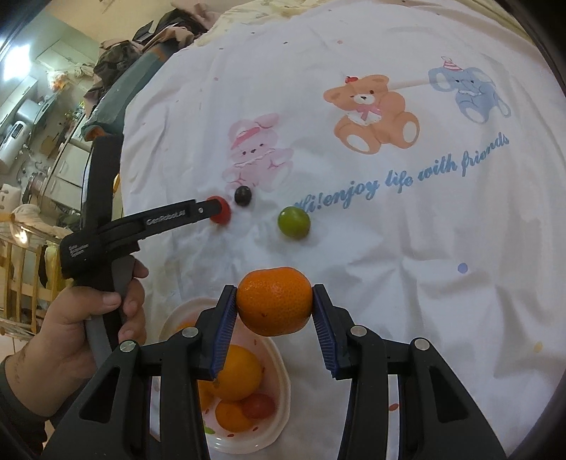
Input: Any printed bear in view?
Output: yes
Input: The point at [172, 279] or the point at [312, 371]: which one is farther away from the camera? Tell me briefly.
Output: The point at [172, 279] is the farther one.
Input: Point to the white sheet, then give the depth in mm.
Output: [425, 265], 156mm
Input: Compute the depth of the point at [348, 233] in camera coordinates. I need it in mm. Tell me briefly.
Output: Approximately 196mm.
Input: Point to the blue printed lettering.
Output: [407, 177]
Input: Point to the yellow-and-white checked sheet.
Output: The camera can't see the yellow-and-white checked sheet from here.
